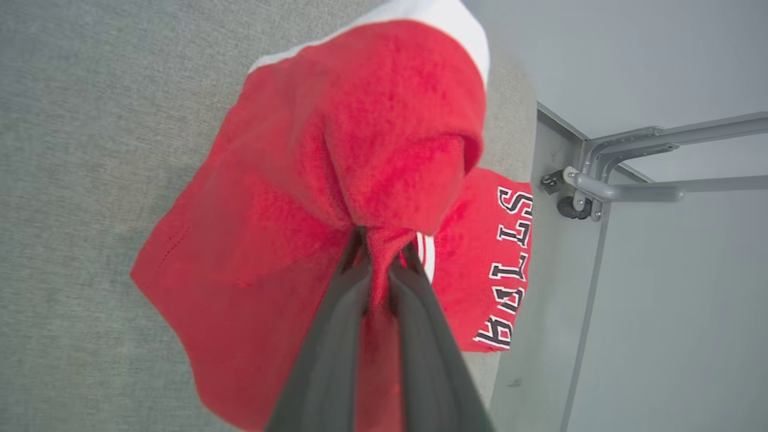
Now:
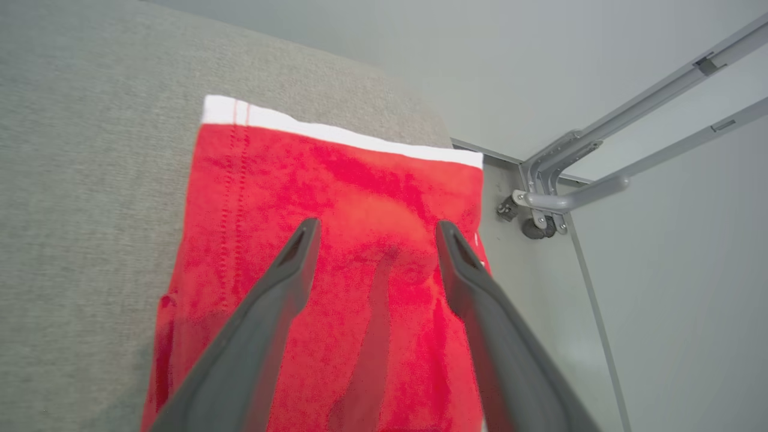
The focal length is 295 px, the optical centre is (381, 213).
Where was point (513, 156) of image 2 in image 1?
[581, 131]
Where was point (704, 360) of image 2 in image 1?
[665, 365]
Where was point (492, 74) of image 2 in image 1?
[601, 44]
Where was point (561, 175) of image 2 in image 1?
[621, 164]
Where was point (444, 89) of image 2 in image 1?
[543, 45]
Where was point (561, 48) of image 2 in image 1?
[684, 41]
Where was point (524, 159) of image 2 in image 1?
[591, 137]
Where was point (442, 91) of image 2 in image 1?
[540, 46]
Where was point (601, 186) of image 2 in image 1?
[654, 190]
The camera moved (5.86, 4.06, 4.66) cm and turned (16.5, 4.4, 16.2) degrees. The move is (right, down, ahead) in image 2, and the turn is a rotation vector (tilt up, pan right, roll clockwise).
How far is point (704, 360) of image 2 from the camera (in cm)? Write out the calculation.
Match in image 1: (665, 365)
Lens distortion: too large to triangulate
Estimated depth ~ 53.7 cm
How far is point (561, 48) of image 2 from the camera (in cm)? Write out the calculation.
Match in image 1: (684, 41)
Lens distortion: too large to triangulate
Estimated depth ~ 54.4 cm
